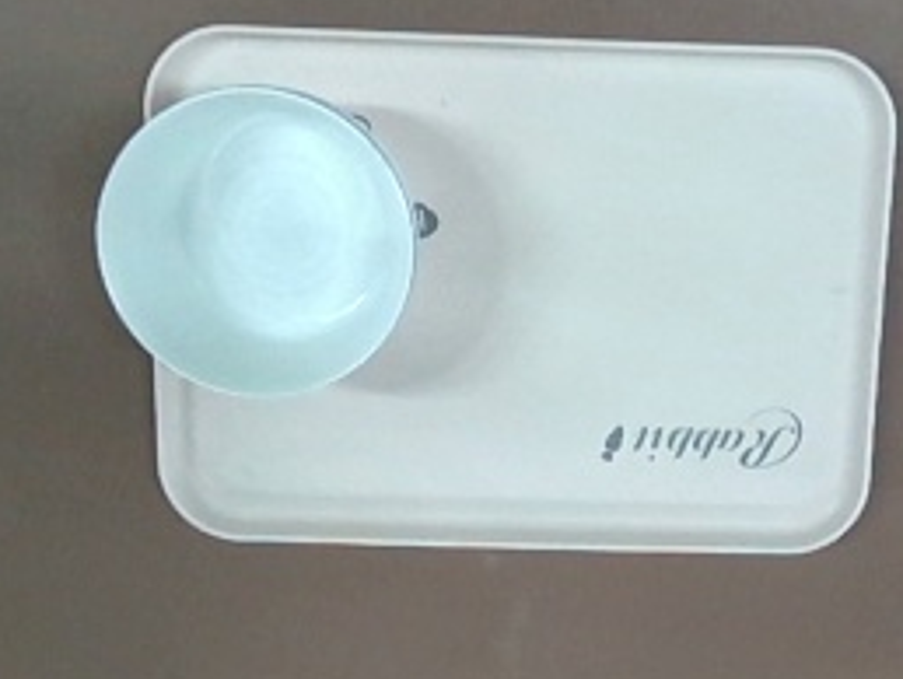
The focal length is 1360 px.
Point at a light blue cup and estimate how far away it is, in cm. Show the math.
Position in the image: (257, 218)
Edges: (99, 241), (414, 241)
Apparent size = 414 − 99 = 315 px
Actual size ≈ 11.7 cm
Distance from the camera = focal length × actual size / apparent size = 1360 × 11.7 / 315 = 50.5 cm
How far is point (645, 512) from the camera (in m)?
0.597
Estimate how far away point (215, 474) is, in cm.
58.9
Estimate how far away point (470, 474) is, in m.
0.592
